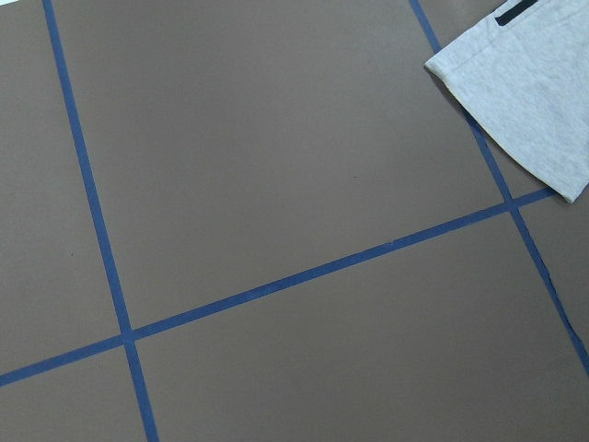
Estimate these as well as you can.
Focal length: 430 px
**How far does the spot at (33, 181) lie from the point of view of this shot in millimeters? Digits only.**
435

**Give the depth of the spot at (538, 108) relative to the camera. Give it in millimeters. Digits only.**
472

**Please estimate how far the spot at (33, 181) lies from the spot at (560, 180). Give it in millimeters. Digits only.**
546

